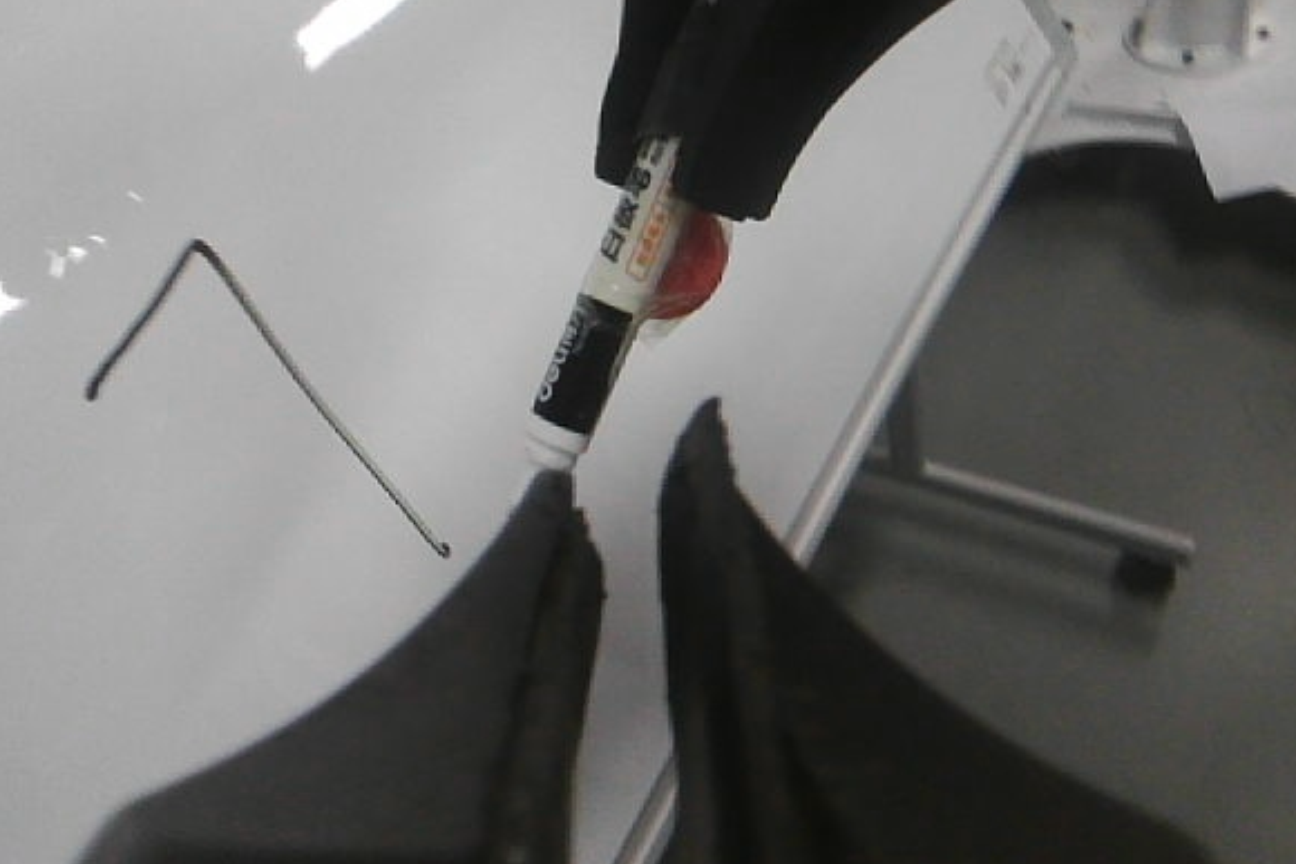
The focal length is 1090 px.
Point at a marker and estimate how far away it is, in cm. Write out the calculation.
Pixel: (649, 217)
Endpoints: (580, 292), (644, 319)
Span in the image = √((644 − 580)² + (319 − 292)²) = 69 px
Actual span ≈ 1.5 cm
Depth = focal length × actual span ÷ span in the image = 1090 × 1.5 ÷ 69 = 23.7 cm
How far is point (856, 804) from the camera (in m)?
0.067
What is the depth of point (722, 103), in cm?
22.0
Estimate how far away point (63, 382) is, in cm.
34.2
